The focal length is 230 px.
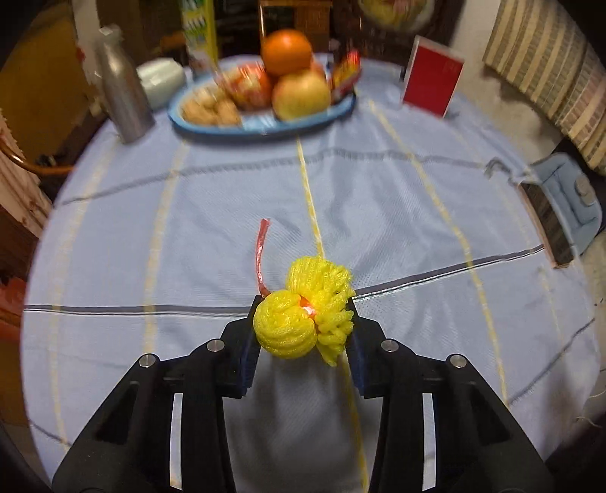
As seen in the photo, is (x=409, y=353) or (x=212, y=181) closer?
(x=409, y=353)

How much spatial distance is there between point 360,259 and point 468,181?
0.226 m

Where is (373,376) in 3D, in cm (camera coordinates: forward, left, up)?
(6.3, -2.2, -4.2)

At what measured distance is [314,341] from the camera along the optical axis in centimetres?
8.7

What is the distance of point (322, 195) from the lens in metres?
0.229

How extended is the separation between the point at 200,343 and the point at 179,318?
0.027 m

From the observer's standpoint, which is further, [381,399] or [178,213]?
[178,213]

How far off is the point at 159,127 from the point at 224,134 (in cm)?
14.3

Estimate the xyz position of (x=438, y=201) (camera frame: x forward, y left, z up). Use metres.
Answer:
(0.239, -0.159, 0.049)

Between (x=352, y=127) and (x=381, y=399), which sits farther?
(x=352, y=127)

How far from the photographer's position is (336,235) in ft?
0.676

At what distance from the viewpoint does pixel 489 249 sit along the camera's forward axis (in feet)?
0.685

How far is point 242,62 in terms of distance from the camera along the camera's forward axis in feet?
1.438

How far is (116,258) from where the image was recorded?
0.182 m

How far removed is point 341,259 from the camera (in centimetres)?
19.5

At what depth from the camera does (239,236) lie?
7.97 inches

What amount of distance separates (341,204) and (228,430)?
8.67 inches
